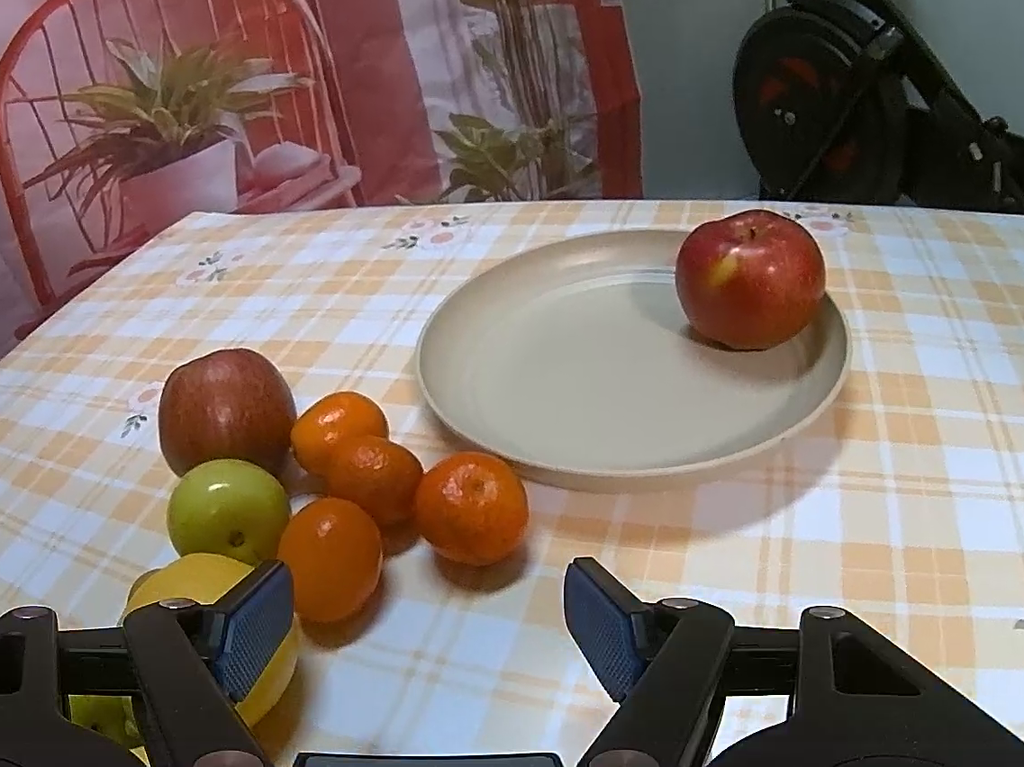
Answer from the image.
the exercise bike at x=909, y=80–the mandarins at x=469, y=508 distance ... 1.242m.
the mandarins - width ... 0.040m.
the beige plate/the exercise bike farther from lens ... The exercise bike.
